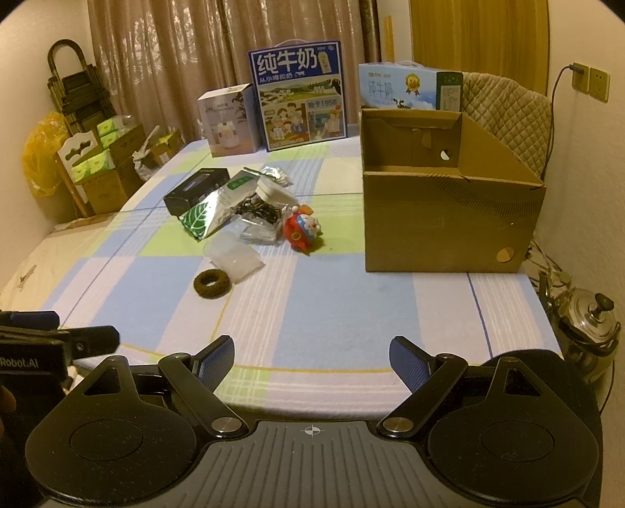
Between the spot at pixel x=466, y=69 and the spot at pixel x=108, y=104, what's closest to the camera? The spot at pixel x=466, y=69
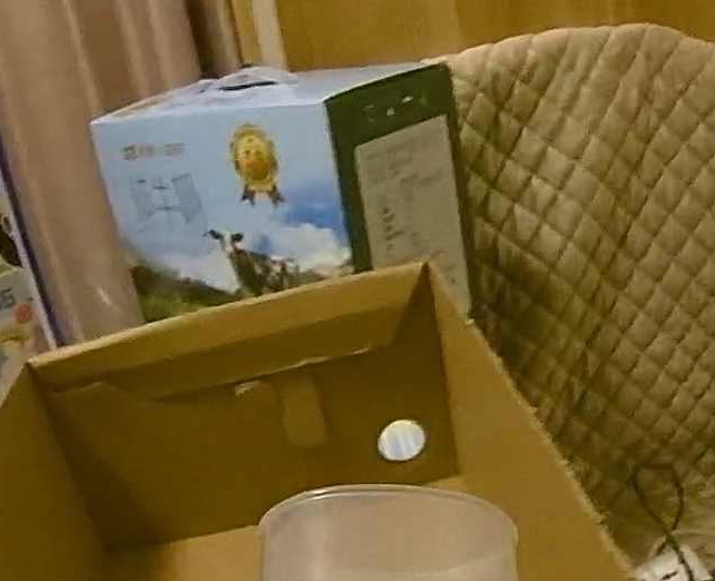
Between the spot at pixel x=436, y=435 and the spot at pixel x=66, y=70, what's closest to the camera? The spot at pixel x=436, y=435
